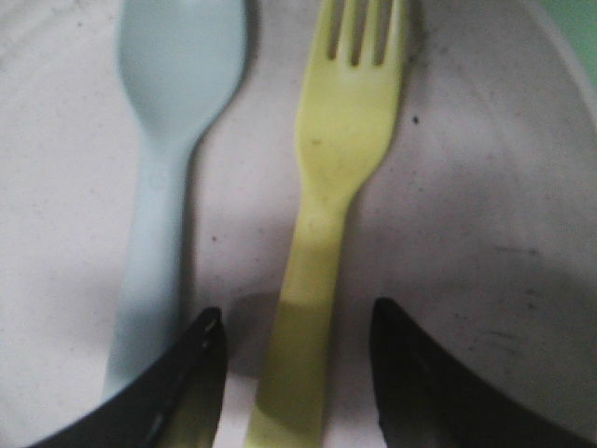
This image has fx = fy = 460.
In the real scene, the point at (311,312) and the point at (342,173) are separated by 1.4 inches, point to point.
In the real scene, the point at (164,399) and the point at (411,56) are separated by 3.9 inches, point to point.
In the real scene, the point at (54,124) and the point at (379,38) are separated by 3.6 inches, point to point.
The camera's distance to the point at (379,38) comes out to 4.6 inches.
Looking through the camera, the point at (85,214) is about 5.1 inches away.
